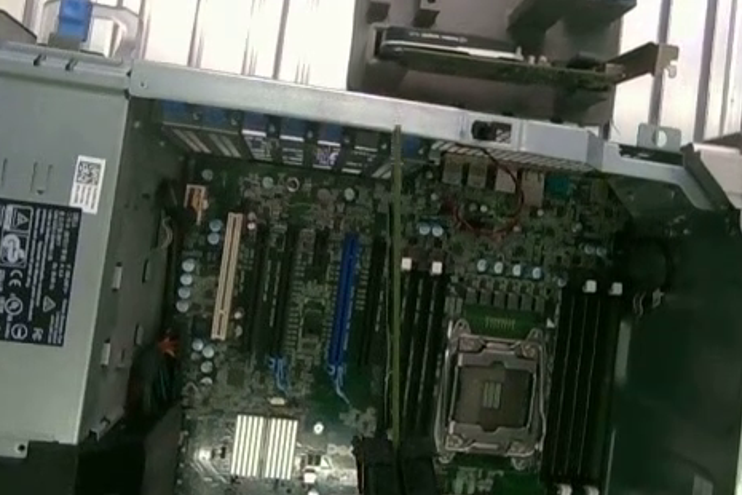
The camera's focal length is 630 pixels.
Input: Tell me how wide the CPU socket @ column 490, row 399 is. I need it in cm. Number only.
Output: 7.8
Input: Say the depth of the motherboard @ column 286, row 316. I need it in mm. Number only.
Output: 441
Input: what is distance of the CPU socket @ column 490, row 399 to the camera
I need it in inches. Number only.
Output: 17.8
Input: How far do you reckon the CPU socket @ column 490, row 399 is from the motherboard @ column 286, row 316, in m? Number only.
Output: 0.159
